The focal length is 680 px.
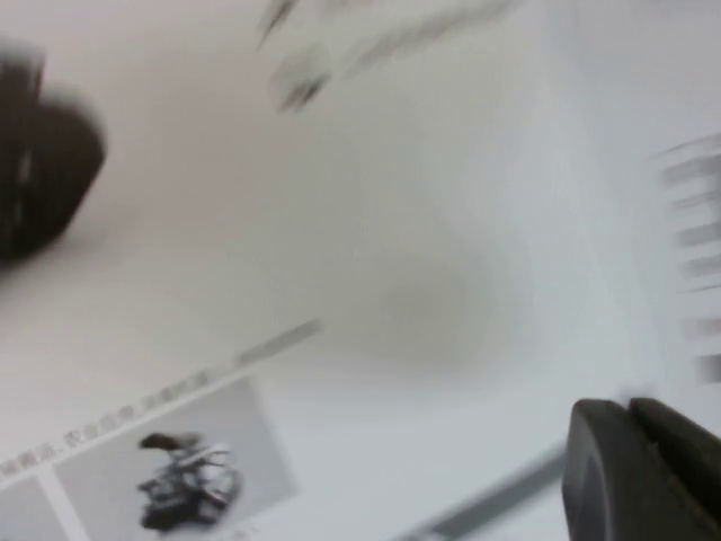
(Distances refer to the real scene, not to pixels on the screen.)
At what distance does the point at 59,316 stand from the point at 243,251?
42 millimetres

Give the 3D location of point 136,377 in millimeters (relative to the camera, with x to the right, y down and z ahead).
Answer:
(-49, 22, 152)

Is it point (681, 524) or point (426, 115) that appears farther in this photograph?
point (426, 115)

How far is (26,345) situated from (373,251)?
8.1cm

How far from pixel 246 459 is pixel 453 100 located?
0.349 ft

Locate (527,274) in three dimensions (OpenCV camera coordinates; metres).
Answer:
(0.047, -0.001, 0.187)

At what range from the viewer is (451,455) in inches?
6.98

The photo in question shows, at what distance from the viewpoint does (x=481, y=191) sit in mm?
182

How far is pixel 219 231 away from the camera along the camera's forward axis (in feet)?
0.514

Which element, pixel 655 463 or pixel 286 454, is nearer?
pixel 655 463

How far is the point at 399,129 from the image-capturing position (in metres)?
0.173

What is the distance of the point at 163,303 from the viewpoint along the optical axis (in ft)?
0.503

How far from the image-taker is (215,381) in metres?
0.157

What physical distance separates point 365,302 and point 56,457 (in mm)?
77

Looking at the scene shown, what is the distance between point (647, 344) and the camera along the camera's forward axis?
0.200 m

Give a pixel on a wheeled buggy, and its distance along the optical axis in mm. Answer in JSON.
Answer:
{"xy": [187, 484], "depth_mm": 155}

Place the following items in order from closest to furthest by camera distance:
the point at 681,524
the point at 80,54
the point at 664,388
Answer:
the point at 681,524 < the point at 80,54 < the point at 664,388

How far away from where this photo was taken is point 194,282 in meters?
0.155
